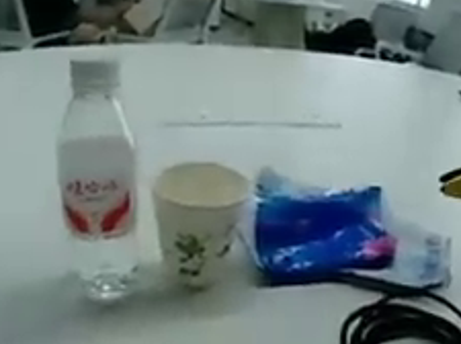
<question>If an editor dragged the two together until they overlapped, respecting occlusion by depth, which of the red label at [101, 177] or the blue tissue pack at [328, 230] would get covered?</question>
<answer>the blue tissue pack</answer>
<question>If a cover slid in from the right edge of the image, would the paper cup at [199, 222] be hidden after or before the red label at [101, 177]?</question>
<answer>before</answer>
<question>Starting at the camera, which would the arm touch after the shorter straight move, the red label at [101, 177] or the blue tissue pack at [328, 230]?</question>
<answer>the red label</answer>
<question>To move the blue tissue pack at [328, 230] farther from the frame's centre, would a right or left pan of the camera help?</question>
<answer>left</answer>
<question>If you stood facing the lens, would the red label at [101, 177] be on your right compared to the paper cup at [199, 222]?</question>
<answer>yes</answer>
